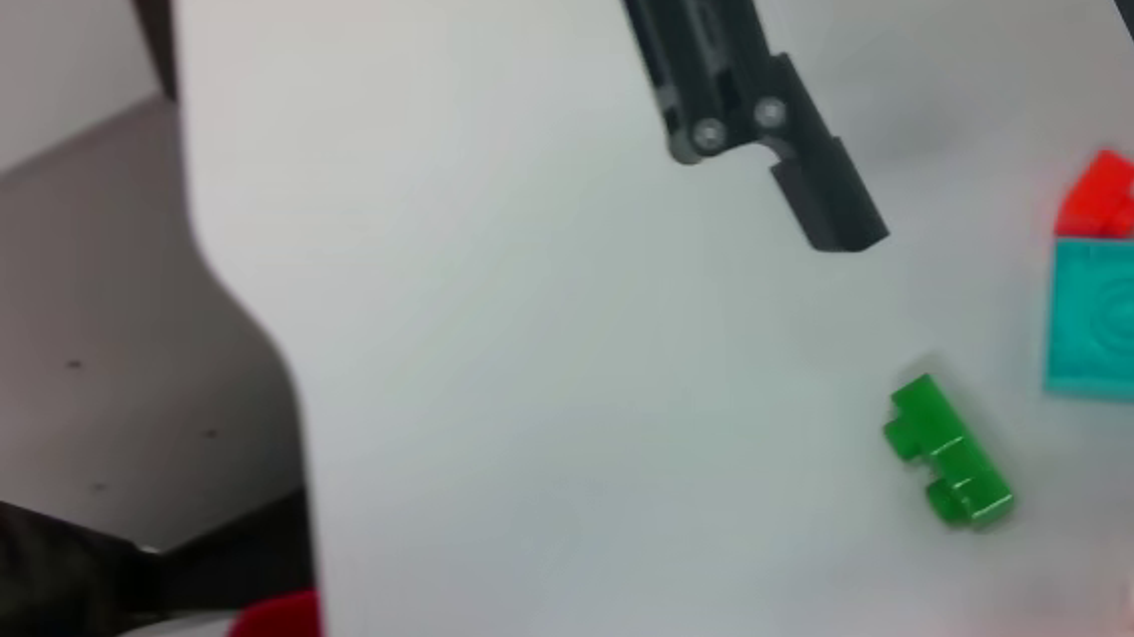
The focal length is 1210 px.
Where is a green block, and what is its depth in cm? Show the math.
Position in the image: (946, 457)
Opposite edges: (898, 388), (988, 523)
Size in the image = √((988 − 898)² + (523 − 388)²) = 162 px
Physical size ≈ 3.2 cm
Distance from the camera = focal length × physical size / size in the image = 1210 × 3.2 / 162 = 23.9 cm
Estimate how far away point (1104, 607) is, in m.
0.241
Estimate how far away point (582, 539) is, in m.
0.265
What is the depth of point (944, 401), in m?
0.246
